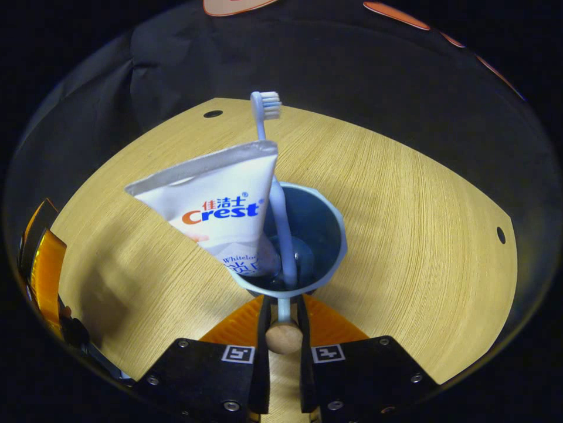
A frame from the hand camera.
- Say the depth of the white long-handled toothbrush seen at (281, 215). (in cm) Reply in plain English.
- The white long-handled toothbrush seen at (281, 215) appears at a camera distance of 13.5 centimeters.
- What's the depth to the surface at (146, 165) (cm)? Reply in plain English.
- The depth of the surface at (146, 165) is 33.6 centimeters.
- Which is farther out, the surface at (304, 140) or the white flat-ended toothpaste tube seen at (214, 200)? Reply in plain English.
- Given the surface at (304, 140) and the white flat-ended toothpaste tube seen at (214, 200), the farther one from the lens is the surface at (304, 140).
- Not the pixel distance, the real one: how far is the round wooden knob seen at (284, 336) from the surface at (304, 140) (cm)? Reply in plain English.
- The round wooden knob seen at (284, 336) and the surface at (304, 140) are 38.6 centimeters apart.
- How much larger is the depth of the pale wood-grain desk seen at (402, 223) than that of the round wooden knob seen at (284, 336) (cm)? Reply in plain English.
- The extra depth of the pale wood-grain desk seen at (402, 223) over the round wooden knob seen at (284, 336) is 16.4 centimeters.
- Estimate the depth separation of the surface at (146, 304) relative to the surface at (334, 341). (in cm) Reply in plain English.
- The surface at (146, 304) sits deeper in the scene than the surface at (334, 341), by 9.9 centimeters.
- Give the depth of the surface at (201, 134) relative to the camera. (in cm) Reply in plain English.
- Seen from the camera, the surface at (201, 134) lies at a depth of 40.1 centimeters.
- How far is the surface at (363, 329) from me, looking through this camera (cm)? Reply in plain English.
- The z-distance from the camera to the surface at (363, 329) is 16.2 centimeters.
